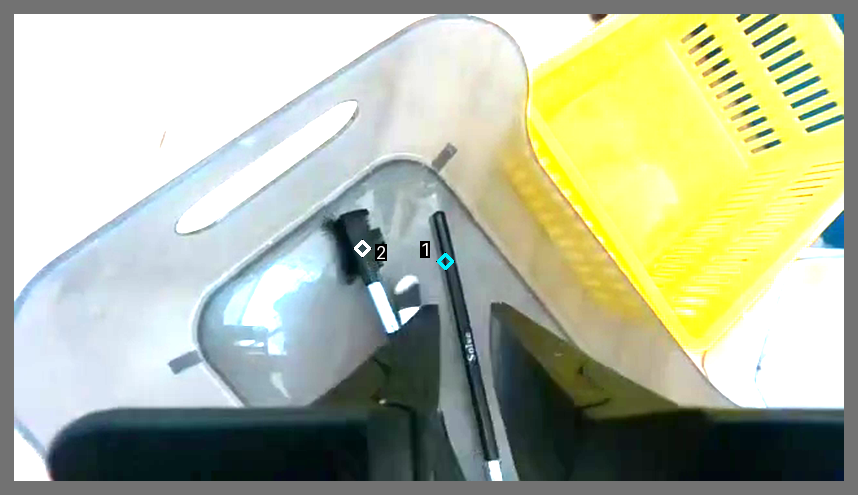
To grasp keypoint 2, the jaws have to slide left.
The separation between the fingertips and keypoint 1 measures 3 inches.
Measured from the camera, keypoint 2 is 7 inches away.
